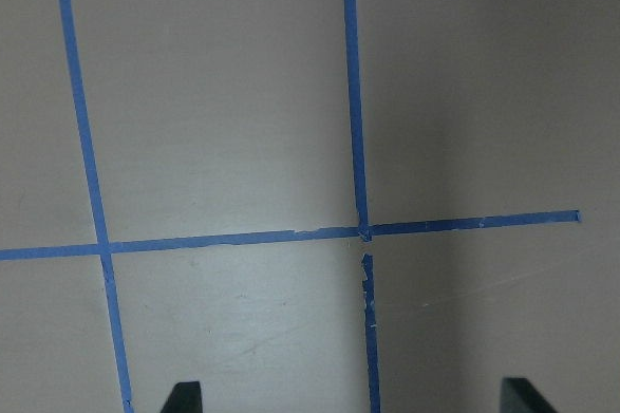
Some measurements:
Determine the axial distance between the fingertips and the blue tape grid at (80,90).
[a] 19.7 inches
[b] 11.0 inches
b
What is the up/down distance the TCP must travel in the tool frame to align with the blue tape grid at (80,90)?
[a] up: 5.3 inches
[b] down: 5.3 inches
a
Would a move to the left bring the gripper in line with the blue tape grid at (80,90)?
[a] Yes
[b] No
a
